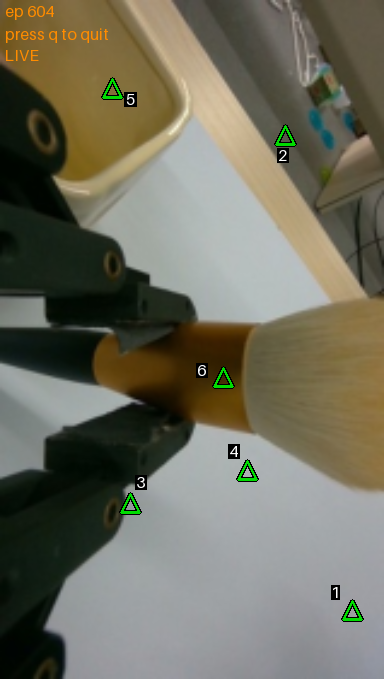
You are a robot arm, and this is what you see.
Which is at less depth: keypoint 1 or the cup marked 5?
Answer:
The cup marked 5
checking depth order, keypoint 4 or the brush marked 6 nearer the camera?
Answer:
The brush marked 6
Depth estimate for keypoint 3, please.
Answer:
0.213 m
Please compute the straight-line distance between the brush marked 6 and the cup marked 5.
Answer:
0.143 m
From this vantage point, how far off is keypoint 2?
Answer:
1.532 m
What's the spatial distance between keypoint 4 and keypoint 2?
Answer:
1.657 m
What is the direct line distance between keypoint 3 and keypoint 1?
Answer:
0.277 m
